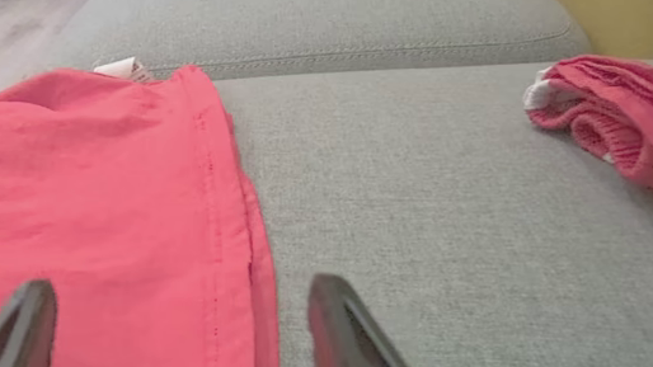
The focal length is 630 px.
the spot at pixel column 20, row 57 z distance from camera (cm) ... 169
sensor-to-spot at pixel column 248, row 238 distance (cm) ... 25
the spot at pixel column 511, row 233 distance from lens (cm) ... 27
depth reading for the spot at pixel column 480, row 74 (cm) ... 44
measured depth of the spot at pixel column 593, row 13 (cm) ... 71
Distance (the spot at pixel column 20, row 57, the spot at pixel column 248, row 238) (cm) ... 171
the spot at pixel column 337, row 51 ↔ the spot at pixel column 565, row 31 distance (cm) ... 21
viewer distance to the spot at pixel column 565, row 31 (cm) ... 66
